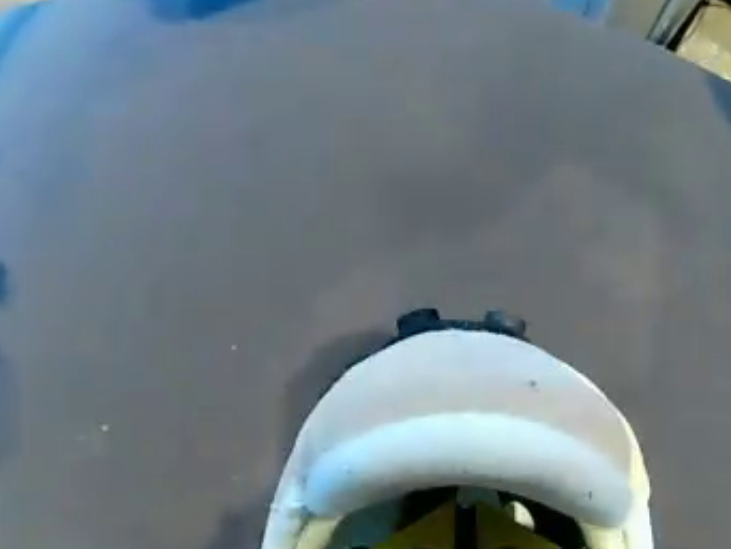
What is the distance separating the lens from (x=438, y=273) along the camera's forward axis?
179mm

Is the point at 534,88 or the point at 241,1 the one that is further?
the point at 241,1

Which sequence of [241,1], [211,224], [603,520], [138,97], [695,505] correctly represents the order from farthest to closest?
[241,1], [138,97], [211,224], [695,505], [603,520]

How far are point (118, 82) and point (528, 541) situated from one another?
1.082ft

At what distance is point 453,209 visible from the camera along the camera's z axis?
18.8 cm

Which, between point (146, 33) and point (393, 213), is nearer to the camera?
point (393, 213)

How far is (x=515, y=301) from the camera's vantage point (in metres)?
0.170

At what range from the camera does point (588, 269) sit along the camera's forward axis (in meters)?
0.171

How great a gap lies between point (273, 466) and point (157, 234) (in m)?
0.121

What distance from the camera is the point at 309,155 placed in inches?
8.17

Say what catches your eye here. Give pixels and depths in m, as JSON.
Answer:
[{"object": "heel collar", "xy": [459, 425], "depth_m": 0.064}]

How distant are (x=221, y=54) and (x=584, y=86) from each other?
0.210 m

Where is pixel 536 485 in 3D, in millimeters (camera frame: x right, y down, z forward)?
(26, 33, 61)

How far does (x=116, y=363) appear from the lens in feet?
0.605

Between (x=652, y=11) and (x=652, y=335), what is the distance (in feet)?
1.831

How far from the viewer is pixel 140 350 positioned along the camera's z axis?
185 mm

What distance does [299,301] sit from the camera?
0.597 ft

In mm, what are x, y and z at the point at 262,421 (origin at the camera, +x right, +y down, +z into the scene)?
(-42, 55, 167)
